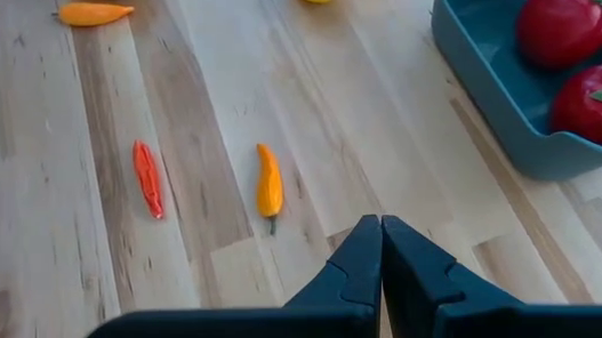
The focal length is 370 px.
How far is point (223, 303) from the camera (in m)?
0.229
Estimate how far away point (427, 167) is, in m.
0.279
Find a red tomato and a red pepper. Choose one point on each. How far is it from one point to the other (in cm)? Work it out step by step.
Red tomato: at (566, 18), depth ≈ 27.2 cm
Red pepper: at (144, 165), depth ≈ 25.1 cm
Offset in the image plane ≈ 31.9 cm
Depth offset = 27.2 - 25.1 = 2.1 cm
Straight-line distance = √(offset in the image plane² + depth offset²) = √(31.9² + 2.1²) = 32.0 cm
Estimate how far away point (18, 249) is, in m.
0.231
